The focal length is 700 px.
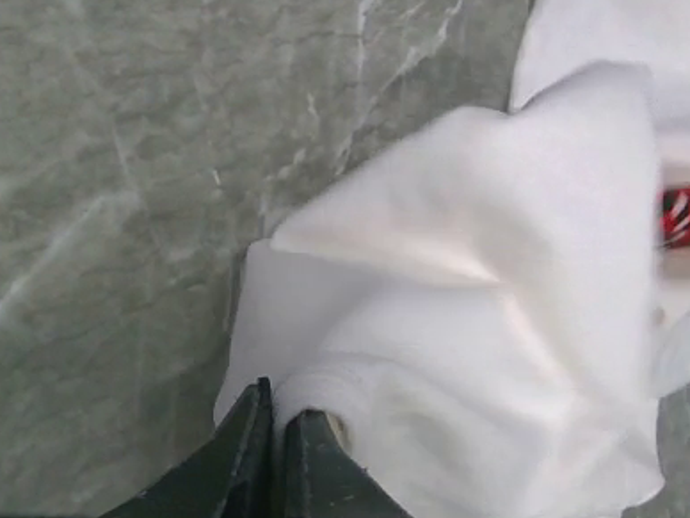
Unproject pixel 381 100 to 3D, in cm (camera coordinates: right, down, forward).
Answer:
(1.7, -7.3, 33.4)

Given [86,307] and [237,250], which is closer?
[86,307]

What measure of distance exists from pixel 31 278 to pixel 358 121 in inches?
6.28

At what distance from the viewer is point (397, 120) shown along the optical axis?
1.108ft

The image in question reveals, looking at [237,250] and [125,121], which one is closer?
[125,121]

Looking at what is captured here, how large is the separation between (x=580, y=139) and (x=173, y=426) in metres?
0.183

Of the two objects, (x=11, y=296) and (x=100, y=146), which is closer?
(x=11, y=296)

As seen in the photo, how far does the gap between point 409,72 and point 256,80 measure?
0.084 metres

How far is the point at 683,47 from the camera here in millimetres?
421

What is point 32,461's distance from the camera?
0.774 feet

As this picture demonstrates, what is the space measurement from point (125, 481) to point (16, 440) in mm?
43

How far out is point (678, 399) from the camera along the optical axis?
17.76 inches

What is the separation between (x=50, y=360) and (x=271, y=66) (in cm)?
15.1

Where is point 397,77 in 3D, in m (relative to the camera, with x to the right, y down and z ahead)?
(0.024, -0.085, 0.340)

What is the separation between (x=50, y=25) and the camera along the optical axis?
253 mm

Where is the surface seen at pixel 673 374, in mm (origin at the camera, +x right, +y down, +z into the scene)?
(196, 69, 419)

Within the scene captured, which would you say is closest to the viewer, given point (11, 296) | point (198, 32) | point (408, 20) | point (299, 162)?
point (11, 296)

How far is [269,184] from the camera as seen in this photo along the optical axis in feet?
0.976

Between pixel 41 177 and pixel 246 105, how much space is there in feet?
0.292

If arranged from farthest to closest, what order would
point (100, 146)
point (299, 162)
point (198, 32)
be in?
point (299, 162), point (198, 32), point (100, 146)

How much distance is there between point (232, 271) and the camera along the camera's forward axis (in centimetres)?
28.5

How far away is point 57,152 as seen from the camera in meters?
0.251

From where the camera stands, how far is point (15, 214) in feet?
0.789
